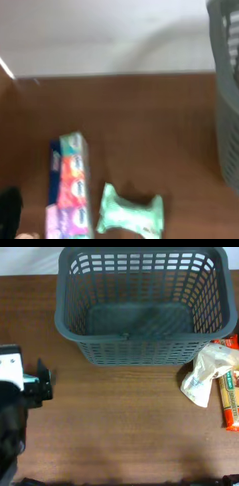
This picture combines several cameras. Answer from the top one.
wrist view, how much up or down to line the jaws with the mint green packet at pixel (130, 212)?
Down: 235 mm
left or right of the gripper, the colourful tissue pack at pixel (66, 186)?
Left
Does the mint green packet at pixel (130, 212) appear on the right-hand side relative to the gripper? Return a boolean.
False
